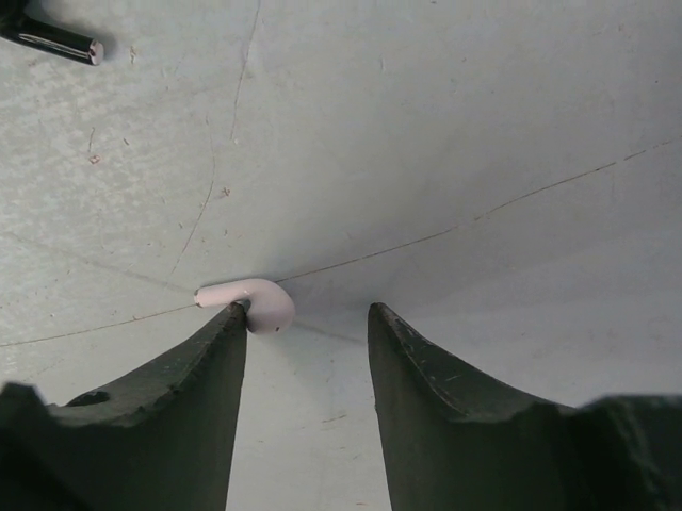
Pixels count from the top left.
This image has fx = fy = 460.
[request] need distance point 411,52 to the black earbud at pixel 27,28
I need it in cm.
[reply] 9.0 centimetres
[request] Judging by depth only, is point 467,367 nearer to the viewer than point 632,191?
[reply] Yep
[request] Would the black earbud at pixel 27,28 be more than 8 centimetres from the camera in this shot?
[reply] Yep
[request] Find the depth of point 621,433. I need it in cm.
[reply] 3.4 centimetres
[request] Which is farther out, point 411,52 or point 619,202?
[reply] Point 619,202
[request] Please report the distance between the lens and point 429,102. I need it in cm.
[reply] 11.8 centimetres
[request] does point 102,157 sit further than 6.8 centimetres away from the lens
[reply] Yep
